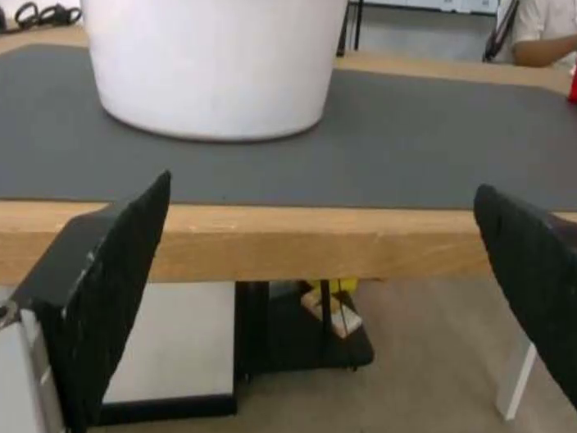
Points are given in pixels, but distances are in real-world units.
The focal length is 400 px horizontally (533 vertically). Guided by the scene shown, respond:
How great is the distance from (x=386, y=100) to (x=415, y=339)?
3.654 ft

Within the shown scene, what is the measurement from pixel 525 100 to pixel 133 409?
1.041 meters

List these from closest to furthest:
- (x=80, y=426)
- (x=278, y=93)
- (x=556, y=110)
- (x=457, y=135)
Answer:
(x=80, y=426)
(x=278, y=93)
(x=457, y=135)
(x=556, y=110)

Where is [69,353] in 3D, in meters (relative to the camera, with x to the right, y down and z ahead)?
(-0.044, 0.021, 0.081)

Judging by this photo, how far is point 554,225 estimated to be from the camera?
3.79 inches

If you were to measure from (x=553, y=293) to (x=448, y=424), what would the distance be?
1.232 m

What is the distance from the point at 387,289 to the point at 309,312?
1.404 ft

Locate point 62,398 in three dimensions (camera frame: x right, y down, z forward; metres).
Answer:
(-0.047, 0.028, 0.083)

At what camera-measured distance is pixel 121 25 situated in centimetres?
26.1

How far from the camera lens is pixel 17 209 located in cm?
21.1

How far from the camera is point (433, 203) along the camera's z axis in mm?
259

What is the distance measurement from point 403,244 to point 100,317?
18.3cm

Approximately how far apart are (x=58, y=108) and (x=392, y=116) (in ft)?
1.026

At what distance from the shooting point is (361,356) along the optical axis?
4.151 ft

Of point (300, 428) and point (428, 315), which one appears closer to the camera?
point (300, 428)

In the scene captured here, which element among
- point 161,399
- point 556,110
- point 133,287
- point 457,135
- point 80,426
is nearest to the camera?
point 80,426

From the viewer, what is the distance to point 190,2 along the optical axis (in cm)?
24.6

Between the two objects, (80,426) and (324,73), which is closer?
(80,426)

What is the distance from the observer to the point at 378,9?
3031mm

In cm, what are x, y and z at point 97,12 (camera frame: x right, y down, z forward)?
(-13.1, -10.5, 26.8)

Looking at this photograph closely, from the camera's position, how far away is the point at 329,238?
0.228 meters

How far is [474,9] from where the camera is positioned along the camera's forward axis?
3.021m

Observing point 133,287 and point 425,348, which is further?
point 425,348
